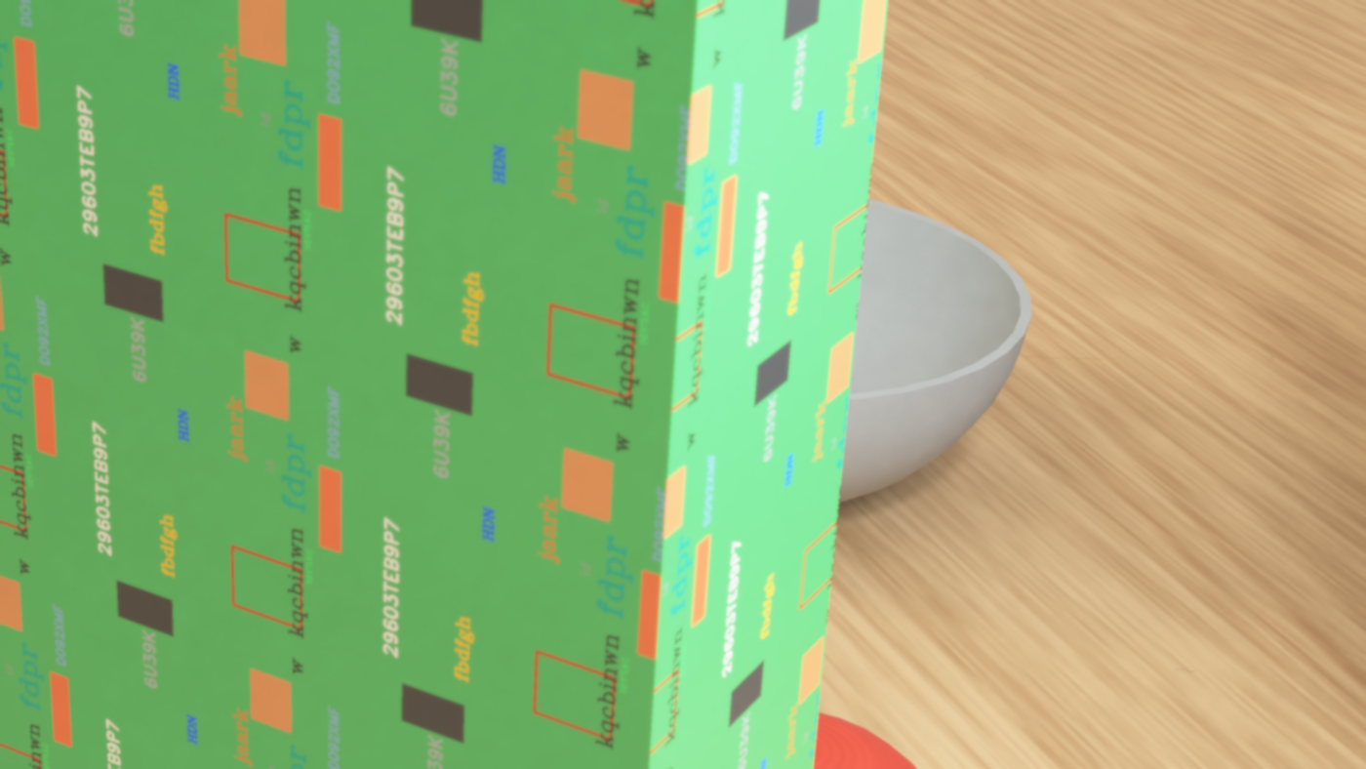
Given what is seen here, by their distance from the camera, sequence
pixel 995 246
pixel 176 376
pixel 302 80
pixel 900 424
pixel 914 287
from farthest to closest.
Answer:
pixel 995 246, pixel 914 287, pixel 900 424, pixel 176 376, pixel 302 80

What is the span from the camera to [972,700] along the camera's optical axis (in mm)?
610

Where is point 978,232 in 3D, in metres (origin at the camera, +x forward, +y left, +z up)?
(0.890, -0.104, 0.054)

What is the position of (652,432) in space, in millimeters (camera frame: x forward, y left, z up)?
(314, 4, -6)

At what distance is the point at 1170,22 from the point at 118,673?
0.84m

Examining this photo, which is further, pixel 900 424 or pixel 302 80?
pixel 900 424

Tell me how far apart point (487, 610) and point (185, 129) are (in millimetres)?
75

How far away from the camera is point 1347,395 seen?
78.3cm

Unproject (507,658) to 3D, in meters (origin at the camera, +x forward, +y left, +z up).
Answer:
(0.339, 0.024, -0.037)

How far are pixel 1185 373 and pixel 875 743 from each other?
345mm

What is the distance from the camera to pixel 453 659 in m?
0.34

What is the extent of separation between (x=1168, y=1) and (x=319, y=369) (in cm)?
89.2

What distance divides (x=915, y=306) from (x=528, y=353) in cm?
43.9

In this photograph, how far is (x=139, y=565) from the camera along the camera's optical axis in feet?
1.21

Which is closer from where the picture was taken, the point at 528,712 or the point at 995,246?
the point at 528,712

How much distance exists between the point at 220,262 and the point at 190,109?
21 millimetres

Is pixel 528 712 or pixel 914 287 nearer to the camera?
pixel 528 712

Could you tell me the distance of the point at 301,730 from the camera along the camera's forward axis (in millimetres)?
363

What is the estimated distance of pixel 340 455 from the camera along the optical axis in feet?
1.12

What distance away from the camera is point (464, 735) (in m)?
0.35

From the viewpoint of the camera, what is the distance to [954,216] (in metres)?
0.90

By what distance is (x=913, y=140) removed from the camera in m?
0.97

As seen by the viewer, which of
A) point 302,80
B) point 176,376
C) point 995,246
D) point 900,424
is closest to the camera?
point 302,80
